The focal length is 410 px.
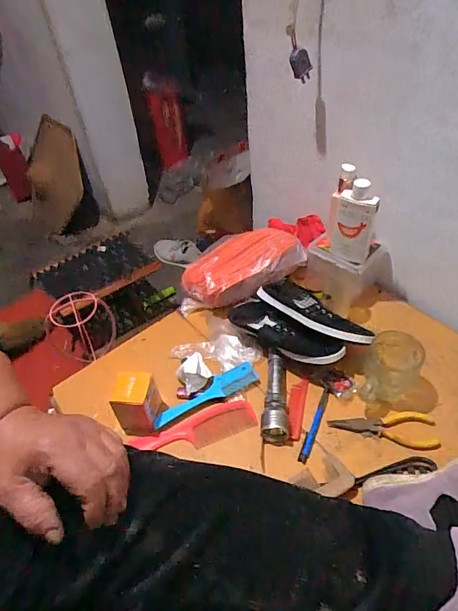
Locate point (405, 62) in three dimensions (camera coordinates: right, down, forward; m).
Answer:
(0.254, -0.350, 0.591)

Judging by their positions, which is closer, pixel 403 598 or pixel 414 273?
pixel 403 598

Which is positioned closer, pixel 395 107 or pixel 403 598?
pixel 403 598

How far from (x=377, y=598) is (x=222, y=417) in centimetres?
33.8

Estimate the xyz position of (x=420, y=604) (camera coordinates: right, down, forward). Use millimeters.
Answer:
(166, 259, 356)

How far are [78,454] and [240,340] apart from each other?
45.6 centimetres

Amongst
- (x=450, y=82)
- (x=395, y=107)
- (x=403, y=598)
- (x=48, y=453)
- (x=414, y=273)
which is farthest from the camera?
(x=414, y=273)

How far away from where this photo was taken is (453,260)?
711mm

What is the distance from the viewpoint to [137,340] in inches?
30.87

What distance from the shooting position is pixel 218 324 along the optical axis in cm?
77.0

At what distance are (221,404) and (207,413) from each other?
0.027 meters

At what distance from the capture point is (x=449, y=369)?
0.691 meters

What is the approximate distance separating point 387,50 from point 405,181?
0.192m

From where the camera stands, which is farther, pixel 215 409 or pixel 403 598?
pixel 215 409

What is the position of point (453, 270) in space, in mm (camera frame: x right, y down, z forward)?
(396, -62, 724)

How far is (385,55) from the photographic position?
61.0 cm

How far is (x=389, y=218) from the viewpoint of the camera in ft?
2.378

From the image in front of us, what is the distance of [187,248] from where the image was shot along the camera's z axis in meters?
1.626

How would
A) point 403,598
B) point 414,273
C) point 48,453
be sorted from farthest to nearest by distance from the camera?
point 414,273
point 403,598
point 48,453

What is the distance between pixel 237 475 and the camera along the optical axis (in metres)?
0.425

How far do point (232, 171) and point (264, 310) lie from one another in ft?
2.766

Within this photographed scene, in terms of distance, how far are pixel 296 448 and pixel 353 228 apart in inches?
14.77

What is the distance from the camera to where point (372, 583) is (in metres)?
0.360
